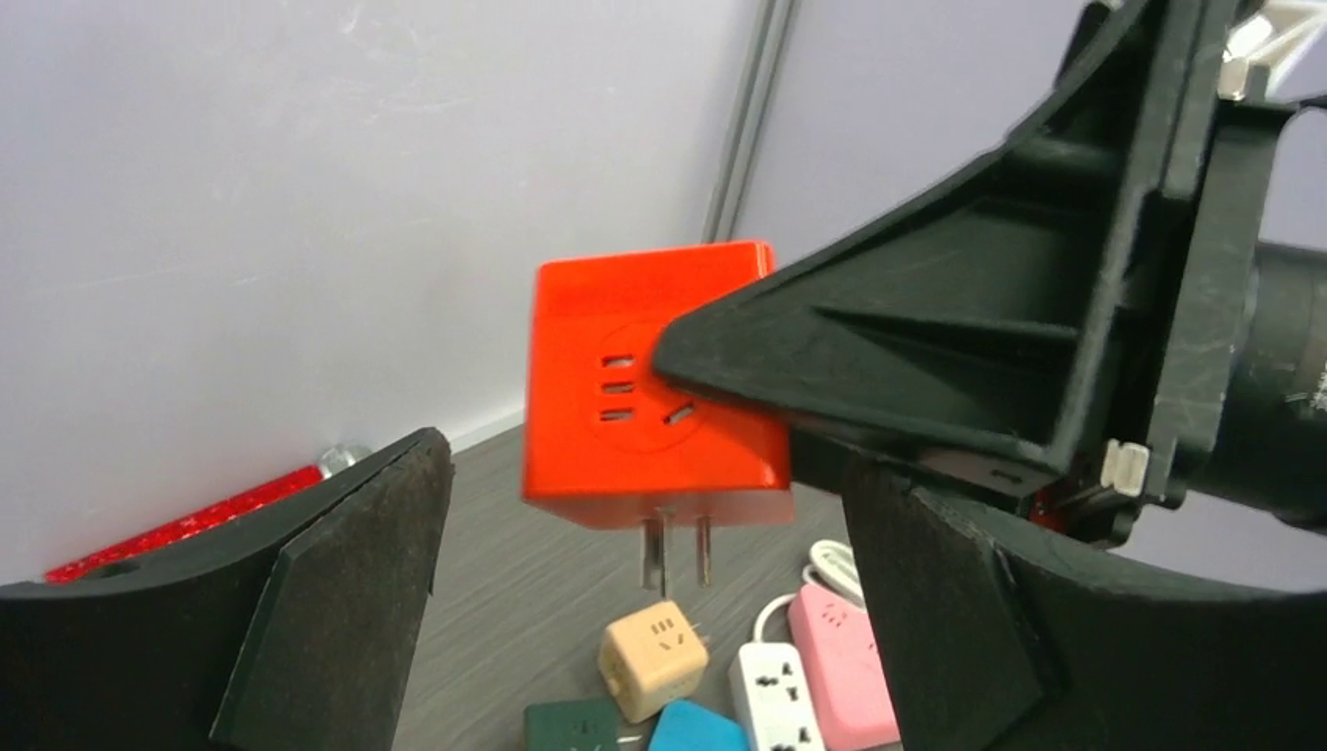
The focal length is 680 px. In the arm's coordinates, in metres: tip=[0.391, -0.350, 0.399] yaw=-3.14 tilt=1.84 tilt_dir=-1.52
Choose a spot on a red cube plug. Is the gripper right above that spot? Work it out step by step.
Red cube plug: at (650, 393)
Spot straight below the gripper: (648, 460)
Gap right in the image: about -0.002 m
Gap up in the image: about 0.005 m
Image right, in the arm's axes = (cos(yaw), sin(yaw)) = (cos(-3.14), sin(-3.14)) = (-1.000, -0.002)
Image up, in the arm's axes = (-sin(yaw), cos(yaw)) = (0.002, -1.000)
Move = gap right * image right + gap up * image up = -0.002 * (-1.000, -0.002) + 0.005 * (0.002, -1.000) = (0.002, -0.005) m
Goal = tip + move = (0.391, -0.350) + (0.002, -0.005) = (0.393, -0.355) m
Distance to move = sqrt(0.002^2 + (-0.005)^2) = 0.005 m
Lined up (within 0.02 m)? 0.005 < 0.02, so yes
